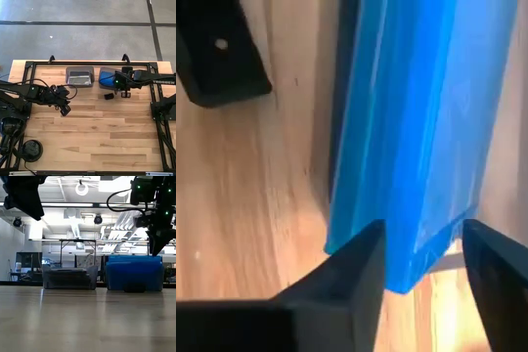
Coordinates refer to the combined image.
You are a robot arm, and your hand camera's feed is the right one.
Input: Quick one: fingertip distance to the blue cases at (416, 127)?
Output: 3.6 cm
